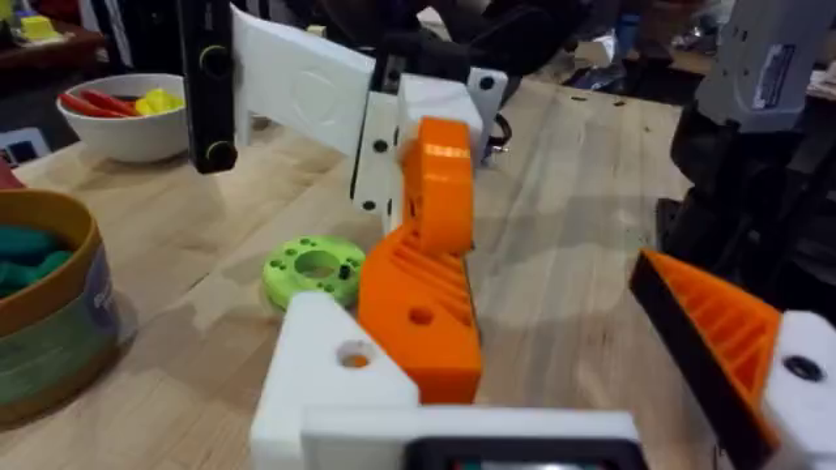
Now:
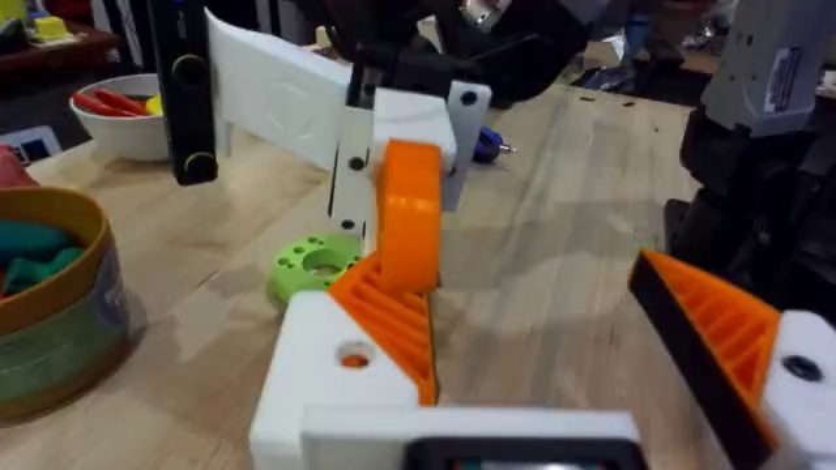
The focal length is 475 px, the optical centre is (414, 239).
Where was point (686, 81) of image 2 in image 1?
[674, 83]
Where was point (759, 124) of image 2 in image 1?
[748, 120]
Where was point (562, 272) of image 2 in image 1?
[555, 271]
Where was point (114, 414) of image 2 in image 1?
[104, 419]
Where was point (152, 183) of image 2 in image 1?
[141, 184]
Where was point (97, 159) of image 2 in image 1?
[85, 161]
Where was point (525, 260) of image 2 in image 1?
[518, 260]
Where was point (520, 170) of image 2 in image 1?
[512, 170]
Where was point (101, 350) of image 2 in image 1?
[90, 355]
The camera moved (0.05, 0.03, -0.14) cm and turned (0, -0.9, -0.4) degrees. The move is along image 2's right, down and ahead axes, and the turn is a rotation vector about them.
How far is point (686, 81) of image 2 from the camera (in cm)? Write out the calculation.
Same point in image 1: (674, 83)
Lens distortion: small
Corrected for the turn = (674, 83) rotated by (0, 0.9, 0.4) degrees = (685, 83)
Parallax in y = 83 - 81 = 2 px, too small to triangulate
Depth ≈ 131.6 cm
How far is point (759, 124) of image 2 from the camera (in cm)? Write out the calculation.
Same point in image 1: (748, 120)
Lens distortion: small
Corrected for the turn = (748, 120) rotated by (0, 0.9, 0.4) degrees = (760, 121)
Parallax in y = 121 - 124 = -3 px, too small to triangulate
Depth ≈ 36.2 cm
